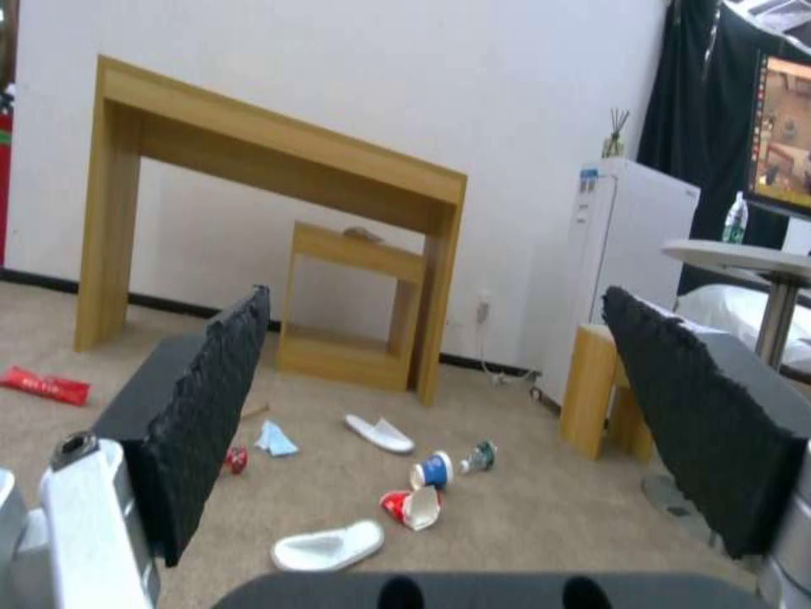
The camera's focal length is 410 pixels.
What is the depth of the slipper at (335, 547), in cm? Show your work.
Real span ≈ 24.8 cm
Edges: (274, 562), (383, 537)
Apparent span = √((383 - 274)² + (562 - 537)²) = 112 px
Depth = focal length × real span / apparent span = 410 × 24.8 / 112 = 90.8 cm
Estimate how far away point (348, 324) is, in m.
2.275
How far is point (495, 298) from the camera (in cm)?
248.7
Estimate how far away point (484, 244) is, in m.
2.428
